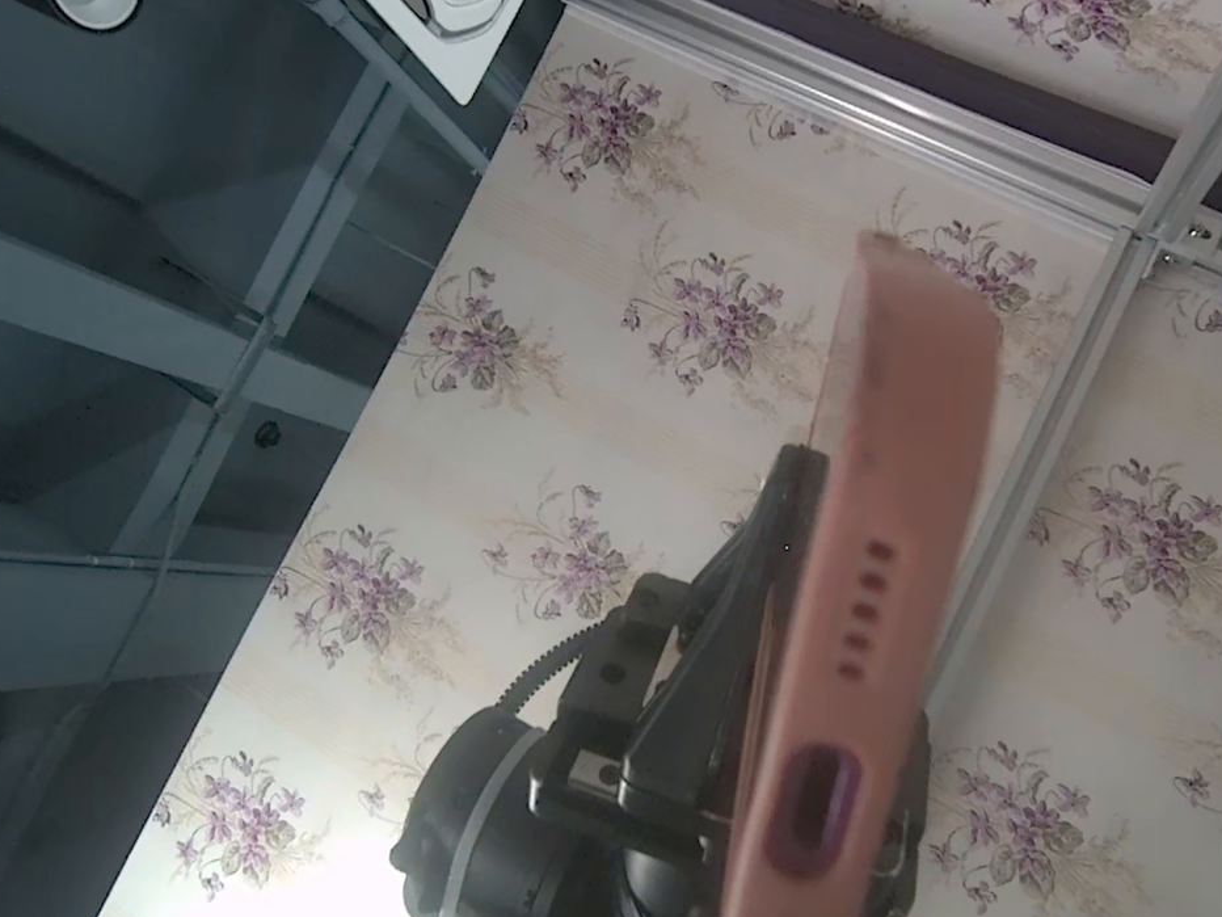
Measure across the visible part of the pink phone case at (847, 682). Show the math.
Physical span ≈ 1.1 cm
Opposite edges: (769, 664), (920, 699)
Span in the image = sqrt((920 - 769)^2 + (699 - 664)^2) = 155 px
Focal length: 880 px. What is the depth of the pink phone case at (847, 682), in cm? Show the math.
Depth = focal length * physical span / span in the image = 880 * 1.1 / 155 = 6.2 cm
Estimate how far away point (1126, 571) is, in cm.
68.7
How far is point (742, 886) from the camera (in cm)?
7.1
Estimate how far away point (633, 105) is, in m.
0.804
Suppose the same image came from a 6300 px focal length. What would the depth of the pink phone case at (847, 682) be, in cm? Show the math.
Depth = focal length * physical span / span in the image = 6300 * 1.1 / 155 = 44.7 cm
